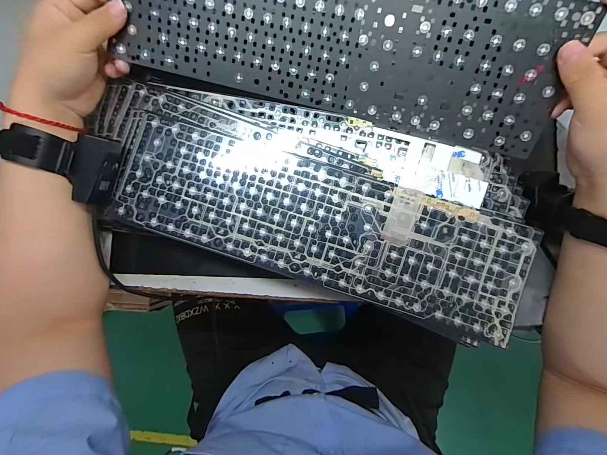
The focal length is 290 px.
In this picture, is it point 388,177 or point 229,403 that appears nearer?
point 388,177

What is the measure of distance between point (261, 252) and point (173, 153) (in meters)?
0.143

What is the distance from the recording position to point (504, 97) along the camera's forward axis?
0.854ft

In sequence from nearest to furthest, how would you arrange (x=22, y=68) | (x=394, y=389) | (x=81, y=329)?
(x=22, y=68) < (x=81, y=329) < (x=394, y=389)

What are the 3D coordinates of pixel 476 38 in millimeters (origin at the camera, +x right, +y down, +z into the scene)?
(152, -165, 252)

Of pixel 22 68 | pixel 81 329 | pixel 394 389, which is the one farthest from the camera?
pixel 394 389

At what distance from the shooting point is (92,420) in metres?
0.244

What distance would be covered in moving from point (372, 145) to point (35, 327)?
37.9 cm

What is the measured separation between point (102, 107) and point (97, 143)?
0.071 meters

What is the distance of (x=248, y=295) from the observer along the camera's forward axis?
354 mm

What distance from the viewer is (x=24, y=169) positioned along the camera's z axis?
11.28 inches

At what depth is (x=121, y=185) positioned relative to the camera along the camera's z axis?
321 mm

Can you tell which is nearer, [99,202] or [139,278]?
[99,202]

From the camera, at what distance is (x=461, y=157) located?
28.7 cm

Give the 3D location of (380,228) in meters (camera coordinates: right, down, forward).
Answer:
(0.080, 0.001, 0.298)

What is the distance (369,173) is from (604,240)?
212mm

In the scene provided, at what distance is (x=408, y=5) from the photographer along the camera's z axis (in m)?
0.258

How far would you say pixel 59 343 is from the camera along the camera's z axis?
0.305m

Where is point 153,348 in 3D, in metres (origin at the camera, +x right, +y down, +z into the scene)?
(-0.582, 0.475, 1.158)

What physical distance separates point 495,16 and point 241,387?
61.3 cm

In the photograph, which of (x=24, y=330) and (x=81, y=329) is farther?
(x=81, y=329)

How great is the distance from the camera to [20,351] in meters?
0.285
